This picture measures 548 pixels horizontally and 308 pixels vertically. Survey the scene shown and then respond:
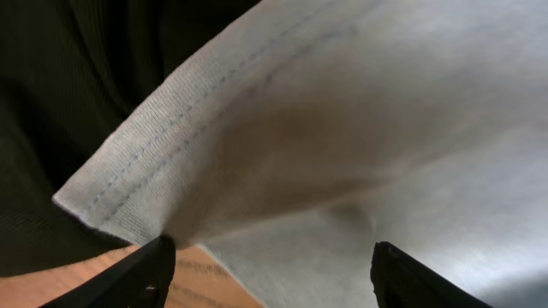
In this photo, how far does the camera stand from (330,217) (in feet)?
0.32

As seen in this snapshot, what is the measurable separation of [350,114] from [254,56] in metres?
0.03

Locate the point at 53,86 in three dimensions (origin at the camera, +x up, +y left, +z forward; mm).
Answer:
(21, 67, 83)

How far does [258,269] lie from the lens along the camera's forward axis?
10.8 cm

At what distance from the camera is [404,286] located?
0.243 ft

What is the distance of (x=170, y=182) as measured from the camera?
0.09 metres

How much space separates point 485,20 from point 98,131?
11.7 centimetres

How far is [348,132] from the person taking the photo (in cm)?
8.6

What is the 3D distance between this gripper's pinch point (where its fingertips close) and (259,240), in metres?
0.009

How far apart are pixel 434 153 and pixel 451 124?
0.01 metres

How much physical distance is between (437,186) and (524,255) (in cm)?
4.1

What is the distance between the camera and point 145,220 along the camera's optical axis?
9.3cm

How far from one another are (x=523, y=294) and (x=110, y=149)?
152 millimetres

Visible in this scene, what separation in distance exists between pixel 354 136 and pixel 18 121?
0.11 metres

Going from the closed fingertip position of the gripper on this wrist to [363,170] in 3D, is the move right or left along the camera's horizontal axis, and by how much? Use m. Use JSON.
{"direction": "right", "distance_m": 0.030}

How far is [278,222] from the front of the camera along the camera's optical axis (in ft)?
0.32

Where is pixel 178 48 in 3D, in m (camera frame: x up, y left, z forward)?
(0.028, 0.026, 0.073)

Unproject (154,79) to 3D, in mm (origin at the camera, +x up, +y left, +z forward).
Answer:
(21, 34, 77)

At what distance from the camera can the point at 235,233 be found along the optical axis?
0.330 feet

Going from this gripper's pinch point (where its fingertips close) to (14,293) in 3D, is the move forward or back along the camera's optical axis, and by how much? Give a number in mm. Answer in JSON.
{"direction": "forward", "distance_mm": 31}

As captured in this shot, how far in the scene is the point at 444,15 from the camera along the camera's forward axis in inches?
2.96

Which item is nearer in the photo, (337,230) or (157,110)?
(157,110)

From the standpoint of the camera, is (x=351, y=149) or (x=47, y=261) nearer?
(x=351, y=149)

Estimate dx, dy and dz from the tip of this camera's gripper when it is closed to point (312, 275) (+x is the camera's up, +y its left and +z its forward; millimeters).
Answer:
(-13, -15, 12)
